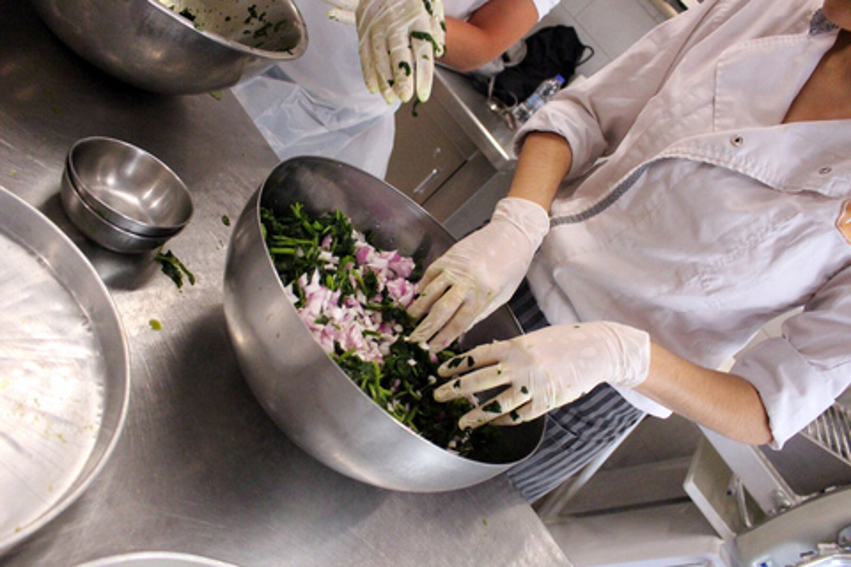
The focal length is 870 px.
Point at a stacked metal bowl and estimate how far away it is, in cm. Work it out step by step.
Position in the image: (123, 195)
Opposite edges: (66, 163), (181, 229)
Apparent size = √((181 - 66)² + (229 - 163)²) = 133 px
Real size ≈ 13.5 cm
Depth = focal length · real size / apparent size = 870 · 13.5 / 133 = 88.3 cm
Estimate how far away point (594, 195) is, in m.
1.14
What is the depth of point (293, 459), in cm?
84.6
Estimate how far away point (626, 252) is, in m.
1.08
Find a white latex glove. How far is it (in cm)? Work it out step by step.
Position in the image: (545, 369)
Opposite edges: (435, 396), (649, 346)
Apparent size = √((649 - 435)² + (396 - 346)²) = 220 px
Real size ≈ 23.4 cm
Depth = focal length · real size / apparent size = 870 · 23.4 / 220 = 92.5 cm
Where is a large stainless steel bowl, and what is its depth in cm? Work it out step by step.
Position in the image: (314, 371)
Opposite edges: (272, 172), (417, 491)
Apparent size = √((417 - 272)² + (491 - 172)²) = 350 px
Real size ≈ 31.7 cm
Depth = focal length · real size / apparent size = 870 · 31.7 / 350 = 78.8 cm
